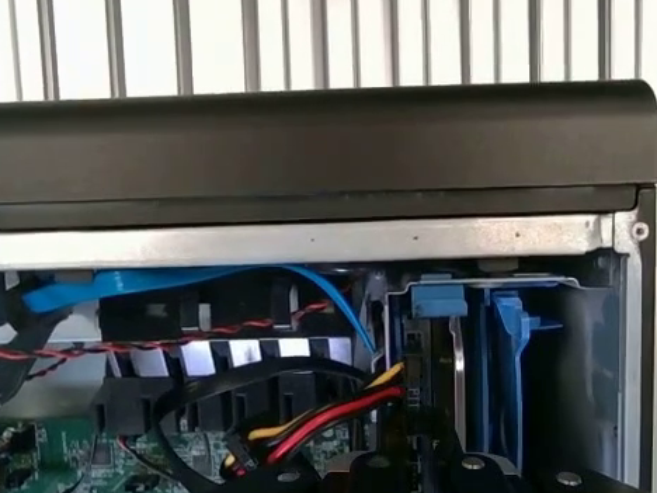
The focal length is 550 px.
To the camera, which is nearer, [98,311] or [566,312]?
[566,312]

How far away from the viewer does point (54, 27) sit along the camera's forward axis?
1.126 ft

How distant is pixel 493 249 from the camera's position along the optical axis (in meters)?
0.150

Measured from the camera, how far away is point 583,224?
14.8cm

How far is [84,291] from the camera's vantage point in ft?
0.570

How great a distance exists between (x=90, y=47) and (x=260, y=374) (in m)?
0.232

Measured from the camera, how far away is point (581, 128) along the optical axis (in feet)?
0.480

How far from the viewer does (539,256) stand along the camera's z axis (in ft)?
0.492

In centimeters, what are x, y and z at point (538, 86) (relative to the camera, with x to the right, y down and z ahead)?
(5.9, -4.5, 15.4)

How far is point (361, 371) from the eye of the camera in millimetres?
232

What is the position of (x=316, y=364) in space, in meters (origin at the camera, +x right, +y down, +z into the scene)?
(-0.005, 0.050, 0.231)

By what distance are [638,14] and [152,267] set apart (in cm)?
30.9

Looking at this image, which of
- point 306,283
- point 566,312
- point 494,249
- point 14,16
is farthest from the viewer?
point 14,16

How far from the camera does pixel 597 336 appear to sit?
17.8 centimetres

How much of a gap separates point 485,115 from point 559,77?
0.665ft

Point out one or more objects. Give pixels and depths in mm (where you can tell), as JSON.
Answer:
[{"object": "twisted red-black wire", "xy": [134, 349]}, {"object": "green motherboard", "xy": [9, 492], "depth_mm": 330}, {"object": "disk", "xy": [431, 378], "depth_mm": 173}, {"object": "flat blue cable", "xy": [134, 283]}]

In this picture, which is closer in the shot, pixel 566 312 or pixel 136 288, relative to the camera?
pixel 136 288

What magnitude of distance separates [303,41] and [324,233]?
211mm
